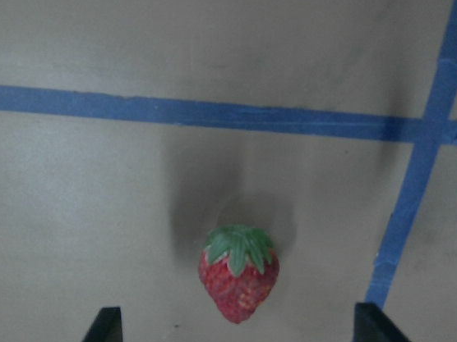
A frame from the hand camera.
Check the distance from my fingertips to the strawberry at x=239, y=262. 1.2 inches
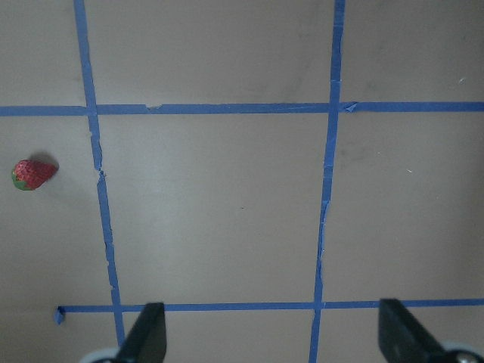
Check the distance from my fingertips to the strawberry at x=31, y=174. 11.6 inches
